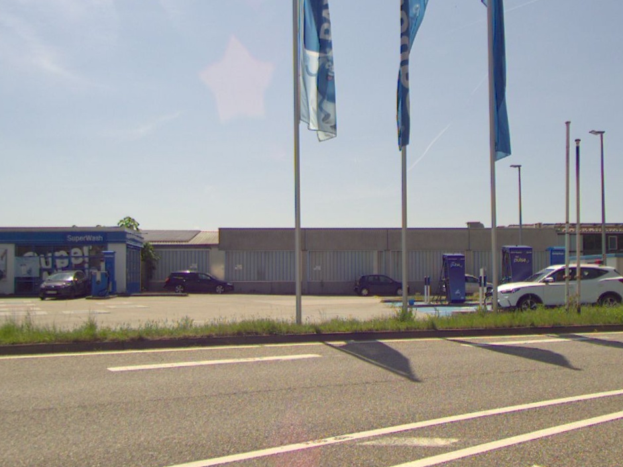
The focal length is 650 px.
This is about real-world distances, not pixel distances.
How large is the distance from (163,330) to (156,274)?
37.2 meters

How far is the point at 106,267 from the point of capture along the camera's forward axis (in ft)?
119

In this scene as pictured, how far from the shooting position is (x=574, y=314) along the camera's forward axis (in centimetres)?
1411

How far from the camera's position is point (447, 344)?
10232mm

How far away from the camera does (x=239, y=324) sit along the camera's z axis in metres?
10.8

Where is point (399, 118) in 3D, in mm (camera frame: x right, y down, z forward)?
(1834, -2292, 13783)

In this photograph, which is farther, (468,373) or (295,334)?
(295,334)

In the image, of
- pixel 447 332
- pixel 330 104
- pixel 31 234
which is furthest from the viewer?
pixel 31 234

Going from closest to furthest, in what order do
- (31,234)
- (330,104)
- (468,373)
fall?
(468,373) < (330,104) < (31,234)

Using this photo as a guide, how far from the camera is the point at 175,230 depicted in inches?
1965

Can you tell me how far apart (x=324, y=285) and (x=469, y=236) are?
36.7 ft

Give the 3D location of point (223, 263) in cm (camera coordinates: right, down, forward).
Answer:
(-639, 213, 4670)

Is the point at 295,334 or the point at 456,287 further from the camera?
the point at 456,287

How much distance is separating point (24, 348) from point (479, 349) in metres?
6.49

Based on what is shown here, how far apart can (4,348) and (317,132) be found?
7.38m

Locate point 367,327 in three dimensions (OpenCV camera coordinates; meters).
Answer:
(1.00, 1.63, 11.71)

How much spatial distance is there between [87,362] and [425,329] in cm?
654

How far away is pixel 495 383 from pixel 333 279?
131ft

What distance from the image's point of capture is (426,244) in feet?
158

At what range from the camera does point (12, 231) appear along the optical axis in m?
37.4

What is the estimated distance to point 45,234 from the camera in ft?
123

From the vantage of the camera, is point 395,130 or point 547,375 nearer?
point 547,375

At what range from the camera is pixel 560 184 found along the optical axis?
641 inches
